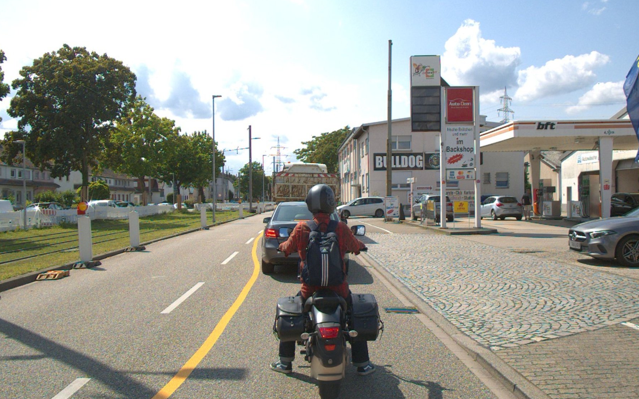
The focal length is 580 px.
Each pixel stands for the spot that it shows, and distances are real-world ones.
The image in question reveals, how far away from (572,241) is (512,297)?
5276mm

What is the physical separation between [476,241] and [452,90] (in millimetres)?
8762

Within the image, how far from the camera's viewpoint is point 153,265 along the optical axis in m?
14.1

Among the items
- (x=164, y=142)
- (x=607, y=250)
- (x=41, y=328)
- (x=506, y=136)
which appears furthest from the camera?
(x=164, y=142)

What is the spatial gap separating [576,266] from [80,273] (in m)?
10.7

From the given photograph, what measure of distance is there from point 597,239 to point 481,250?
4.05 m

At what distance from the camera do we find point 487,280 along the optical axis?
415 inches

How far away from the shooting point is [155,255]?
16.8 metres

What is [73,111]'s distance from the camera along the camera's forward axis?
38029mm

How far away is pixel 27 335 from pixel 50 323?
0.67 metres

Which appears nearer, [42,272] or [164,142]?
[42,272]

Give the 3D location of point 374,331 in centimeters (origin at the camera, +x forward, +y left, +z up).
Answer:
(431, -41, -93)

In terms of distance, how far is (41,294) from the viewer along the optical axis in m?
10.2

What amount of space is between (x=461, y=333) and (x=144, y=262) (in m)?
9.93

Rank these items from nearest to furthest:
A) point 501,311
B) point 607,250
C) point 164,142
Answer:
point 501,311, point 607,250, point 164,142

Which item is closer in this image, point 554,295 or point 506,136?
point 554,295

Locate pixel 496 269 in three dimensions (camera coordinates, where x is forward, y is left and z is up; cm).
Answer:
(1192, -364, -137)

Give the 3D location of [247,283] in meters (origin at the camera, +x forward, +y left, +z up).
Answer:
(10.89, 1.35, -1.50)

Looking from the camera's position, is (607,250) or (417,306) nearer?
(417,306)

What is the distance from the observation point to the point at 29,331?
279 inches

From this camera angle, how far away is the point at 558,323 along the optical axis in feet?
22.8

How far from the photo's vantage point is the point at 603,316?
7.24 metres

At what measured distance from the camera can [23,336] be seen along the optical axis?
685 cm
